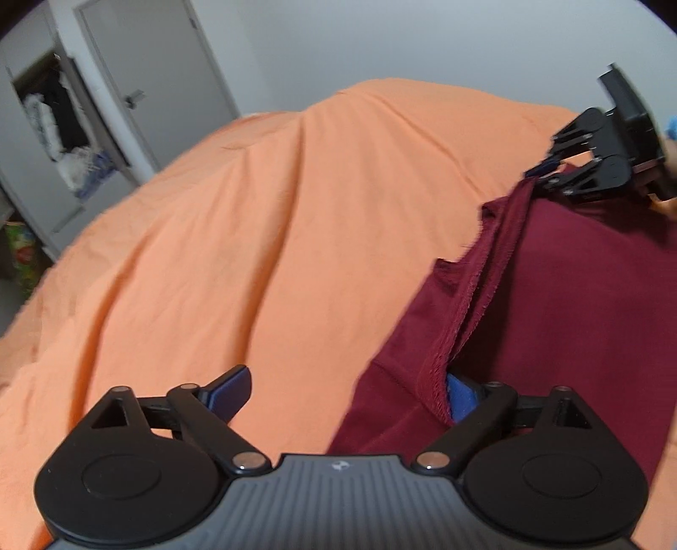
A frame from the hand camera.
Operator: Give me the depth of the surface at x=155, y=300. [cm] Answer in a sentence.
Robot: In this image, the depth of the surface at x=155, y=300 is roughly 36.5 cm.
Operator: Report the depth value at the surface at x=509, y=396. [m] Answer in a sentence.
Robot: The surface at x=509, y=396 appears at a camera distance of 0.087 m.
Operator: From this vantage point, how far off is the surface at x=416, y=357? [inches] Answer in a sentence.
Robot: Along the camera's viewing axis, the surface at x=416, y=357 is 8.6 in out.
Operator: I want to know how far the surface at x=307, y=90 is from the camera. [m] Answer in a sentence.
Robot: The surface at x=307, y=90 lies at roughly 2.251 m from the camera.
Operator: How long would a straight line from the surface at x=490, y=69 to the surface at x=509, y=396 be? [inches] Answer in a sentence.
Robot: The straight-line distance between the surface at x=490, y=69 and the surface at x=509, y=396 is 68.5 in.
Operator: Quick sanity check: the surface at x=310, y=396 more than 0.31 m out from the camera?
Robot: no
